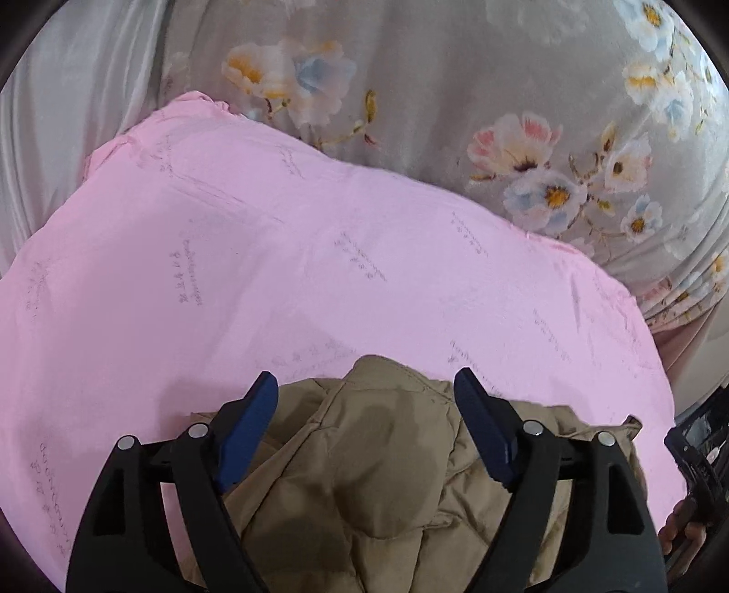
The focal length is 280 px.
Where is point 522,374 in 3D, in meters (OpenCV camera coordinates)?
(0.215, 0.106, 0.325)

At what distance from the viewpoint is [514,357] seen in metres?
0.342

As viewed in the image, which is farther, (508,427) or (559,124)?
(559,124)

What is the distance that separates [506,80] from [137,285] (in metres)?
0.640

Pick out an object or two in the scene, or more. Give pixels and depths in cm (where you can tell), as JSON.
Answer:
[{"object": "pink sheet", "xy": [318, 255], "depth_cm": 34.9}, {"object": "white curtain", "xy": [82, 91]}]

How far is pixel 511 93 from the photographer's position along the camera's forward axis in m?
0.366

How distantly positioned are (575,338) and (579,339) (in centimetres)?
1.9

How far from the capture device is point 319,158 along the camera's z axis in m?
0.498

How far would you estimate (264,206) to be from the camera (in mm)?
356

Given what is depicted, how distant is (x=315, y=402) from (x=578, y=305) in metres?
0.608

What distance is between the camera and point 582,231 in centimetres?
57.3

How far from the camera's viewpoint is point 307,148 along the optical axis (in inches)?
19.93

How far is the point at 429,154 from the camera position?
0.519m

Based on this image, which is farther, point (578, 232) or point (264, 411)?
point (578, 232)

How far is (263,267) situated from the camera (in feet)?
0.987

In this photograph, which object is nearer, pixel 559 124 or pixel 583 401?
pixel 583 401

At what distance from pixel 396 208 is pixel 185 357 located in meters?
0.402

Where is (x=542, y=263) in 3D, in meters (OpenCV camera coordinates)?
(0.416, -0.075, 0.554)
